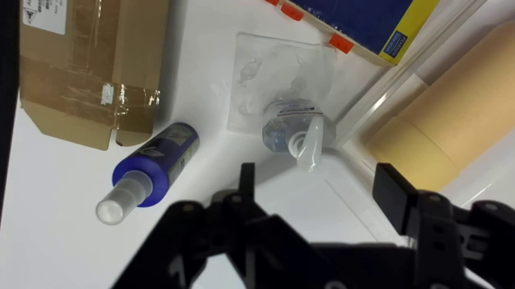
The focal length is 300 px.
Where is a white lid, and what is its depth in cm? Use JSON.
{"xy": [131, 191], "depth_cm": 23.2}
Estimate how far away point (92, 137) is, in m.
0.343
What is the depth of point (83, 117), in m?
0.331
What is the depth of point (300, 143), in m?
0.234
